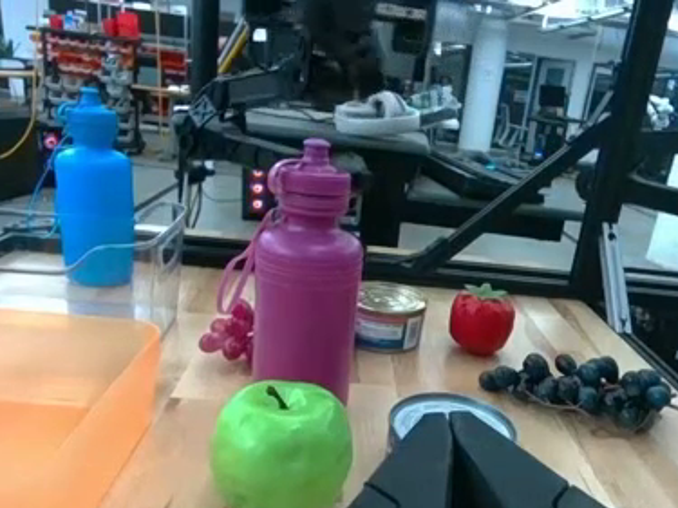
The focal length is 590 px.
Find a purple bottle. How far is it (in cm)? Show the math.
Location: (308, 254)
Edges: (256, 262), (360, 274)
Span in the image = sqrt((360 - 256)**2 + (274 - 262)**2) = 105 px
Physical span ~ 7.1 cm
Distance from the camera = focal length * physical span / span in the image = 590 * 7.1 / 105 = 39.9 cm
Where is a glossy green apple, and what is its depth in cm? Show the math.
Location: (279, 445)
Edges: (210, 453), (351, 453)
Span in the image = 351 - 210 = 141 px
Physical span ~ 7.5 cm
Distance from the camera = focal length * physical span / span in the image = 590 * 7.5 / 141 = 31.4 cm
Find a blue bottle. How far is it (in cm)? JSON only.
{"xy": [91, 165], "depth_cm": 49.2}
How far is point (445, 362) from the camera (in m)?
0.559
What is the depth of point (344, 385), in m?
0.442
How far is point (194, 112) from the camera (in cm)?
80.8
